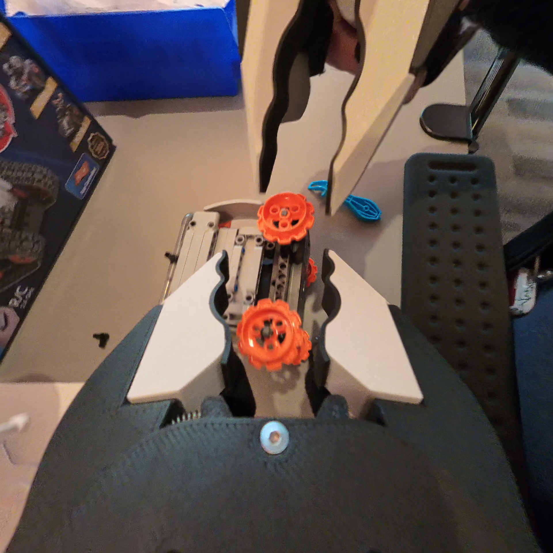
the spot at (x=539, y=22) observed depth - 0.170 meters
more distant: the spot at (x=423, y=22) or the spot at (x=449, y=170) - the spot at (x=449, y=170)
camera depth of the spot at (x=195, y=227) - 0.193 meters
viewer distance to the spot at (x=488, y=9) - 0.169 meters
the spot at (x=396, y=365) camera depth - 0.068 meters
